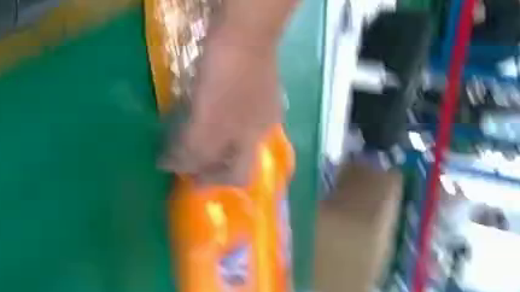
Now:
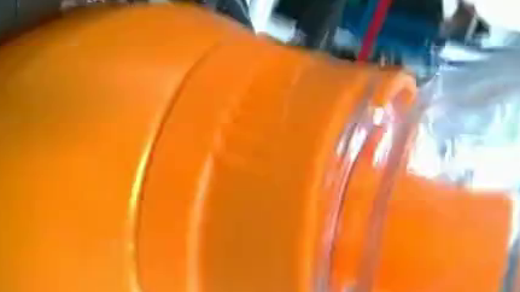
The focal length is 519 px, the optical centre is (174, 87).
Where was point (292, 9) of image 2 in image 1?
[377, 50]
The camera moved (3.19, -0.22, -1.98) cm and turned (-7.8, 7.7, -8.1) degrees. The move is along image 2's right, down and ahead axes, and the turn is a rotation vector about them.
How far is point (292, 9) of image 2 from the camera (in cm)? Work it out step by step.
Match in image 1: (377, 50)
Lens distortion: small
Corrected for the turn = (377, 50) rotated by (7.8, -7.7, 8.1) degrees = (311, 5)
Disparity in x = 311 - 292 = 19 px
Pixels from centre = 311 - 174 = 137 px
Depth = (focal length × move right - pixels from centre × move ahead) / disparity = (519 × 3.19 - 137 × (-1.98)) / 19 = (1655.61 - (-271.26)) / 19 = 1926.87 / 19 = 101.4 cm
